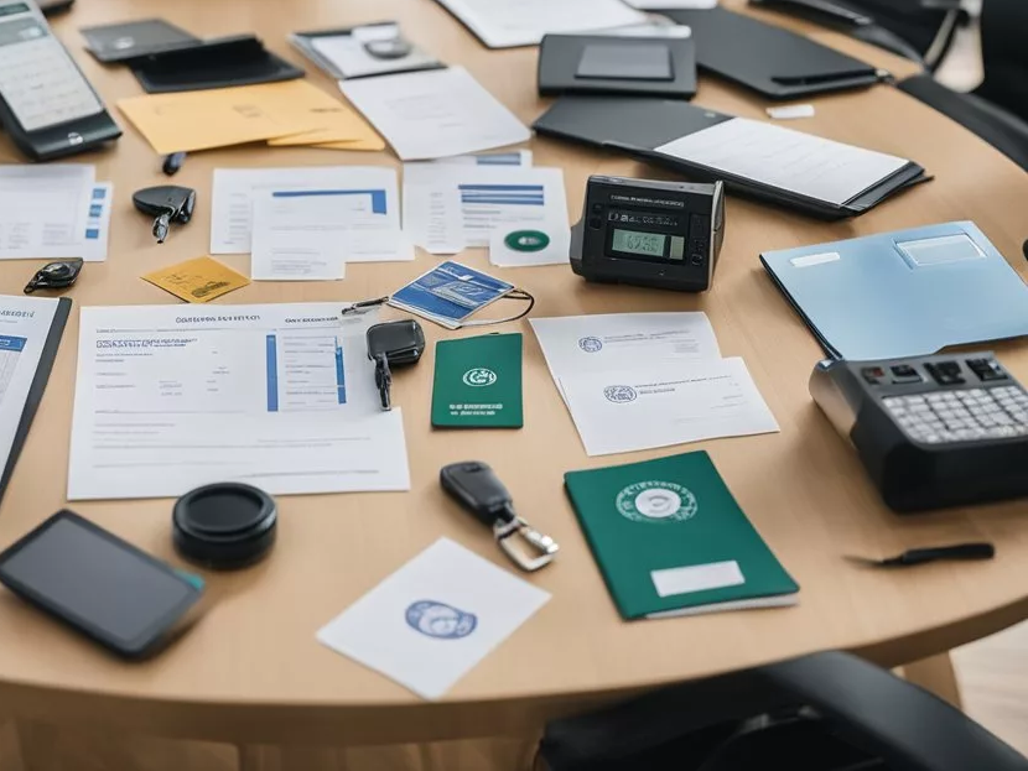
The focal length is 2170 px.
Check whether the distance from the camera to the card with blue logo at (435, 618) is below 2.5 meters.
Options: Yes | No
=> Yes
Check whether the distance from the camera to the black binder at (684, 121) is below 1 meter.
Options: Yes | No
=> No
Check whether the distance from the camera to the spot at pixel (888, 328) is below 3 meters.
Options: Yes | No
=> Yes
